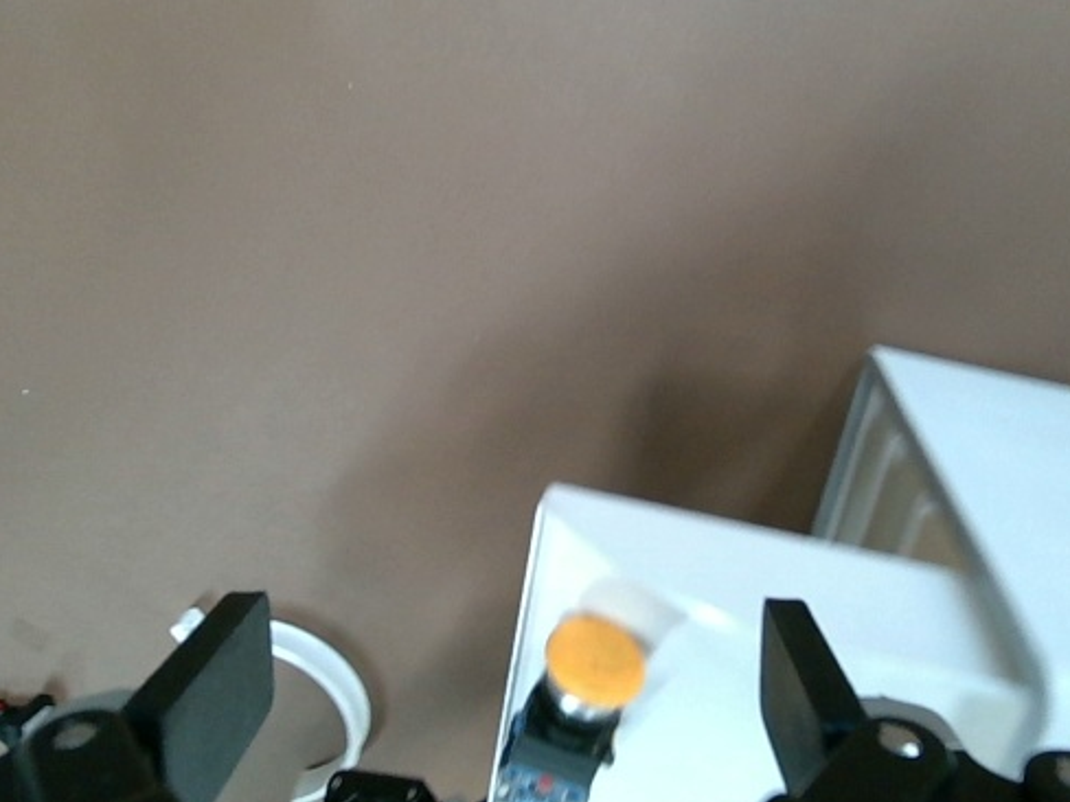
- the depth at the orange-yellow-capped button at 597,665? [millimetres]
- 303 mm from the camera.
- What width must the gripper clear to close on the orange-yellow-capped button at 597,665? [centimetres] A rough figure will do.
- Around 4 cm, I'd say.
